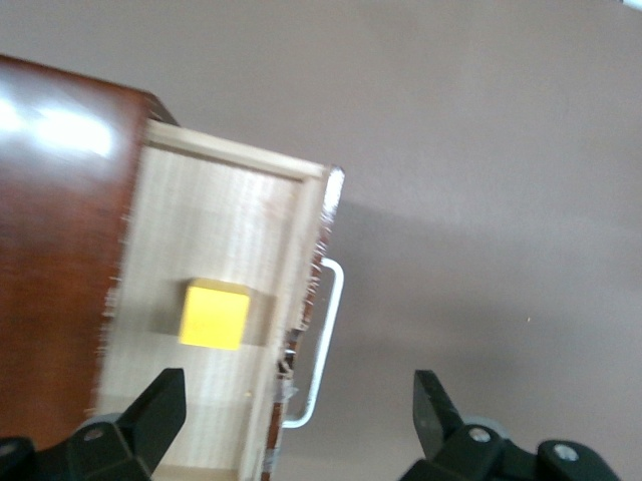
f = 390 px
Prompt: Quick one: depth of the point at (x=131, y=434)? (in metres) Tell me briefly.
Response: The estimated depth of the point at (x=131, y=434) from the camera is 0.114 m.

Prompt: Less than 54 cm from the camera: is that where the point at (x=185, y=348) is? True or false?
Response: true

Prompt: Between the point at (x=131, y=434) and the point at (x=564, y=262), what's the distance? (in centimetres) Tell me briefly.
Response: distance from the point at (x=131, y=434) to the point at (x=564, y=262) is roughly 62.1 cm

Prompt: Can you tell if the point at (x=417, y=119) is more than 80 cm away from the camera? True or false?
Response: false

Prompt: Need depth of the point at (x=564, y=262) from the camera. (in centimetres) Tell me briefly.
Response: The depth of the point at (x=564, y=262) is 57.5 cm.

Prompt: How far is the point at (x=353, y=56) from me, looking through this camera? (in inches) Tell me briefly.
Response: The estimated depth of the point at (x=353, y=56) from the camera is 19.6 in.

